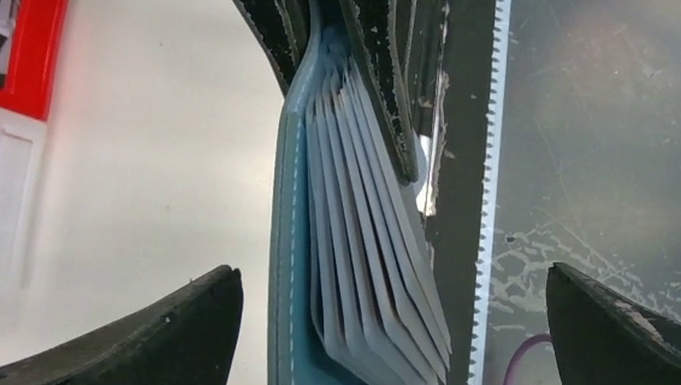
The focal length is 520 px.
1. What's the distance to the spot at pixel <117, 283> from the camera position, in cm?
About 40.0 cm
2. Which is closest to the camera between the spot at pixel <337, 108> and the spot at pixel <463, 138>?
The spot at pixel <337, 108>
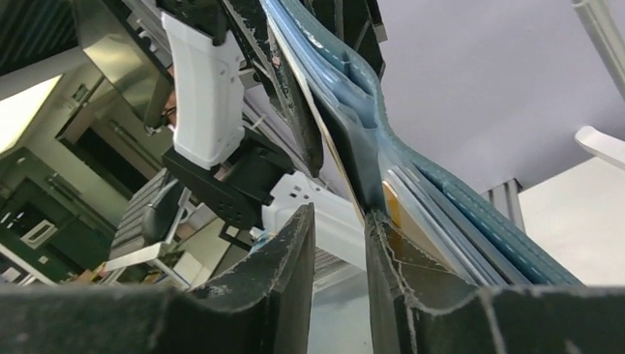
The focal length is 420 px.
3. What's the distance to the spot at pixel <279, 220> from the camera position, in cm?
About 45.1 cm
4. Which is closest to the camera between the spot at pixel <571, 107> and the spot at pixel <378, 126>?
The spot at pixel <378, 126>
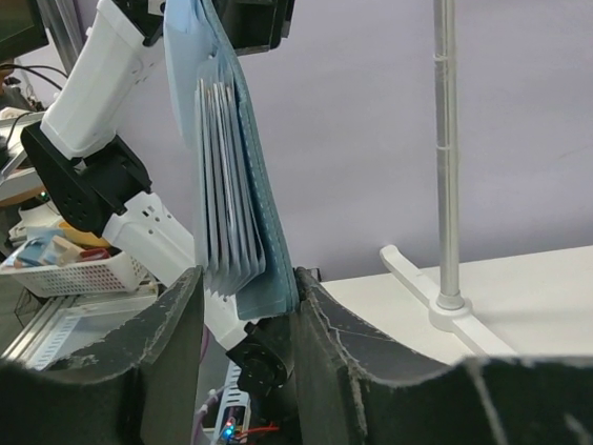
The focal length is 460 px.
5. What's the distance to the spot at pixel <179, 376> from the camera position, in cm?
About 9.3 cm
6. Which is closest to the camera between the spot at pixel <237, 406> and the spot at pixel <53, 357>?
The spot at pixel <237, 406>
